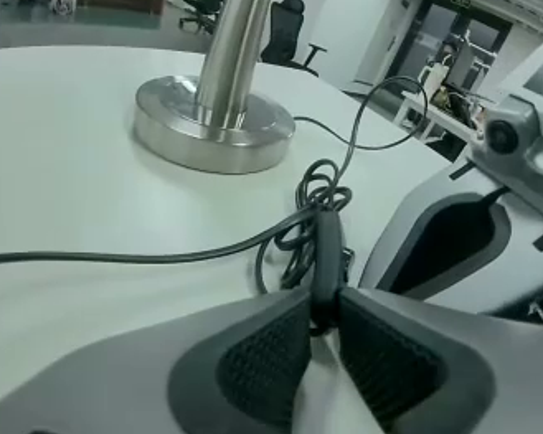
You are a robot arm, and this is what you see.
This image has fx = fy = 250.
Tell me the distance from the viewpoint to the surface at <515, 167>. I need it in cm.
Approx. 8.1 centimetres.

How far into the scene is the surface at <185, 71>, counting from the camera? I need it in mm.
Approx. 335 millimetres.

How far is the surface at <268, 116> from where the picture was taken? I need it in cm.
Approx. 23.1 centimetres.

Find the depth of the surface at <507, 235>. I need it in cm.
Approx. 7.9 centimetres.

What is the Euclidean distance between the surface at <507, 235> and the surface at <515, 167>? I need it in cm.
Approx. 3.4 centimetres.

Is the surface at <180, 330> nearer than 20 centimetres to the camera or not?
Yes.

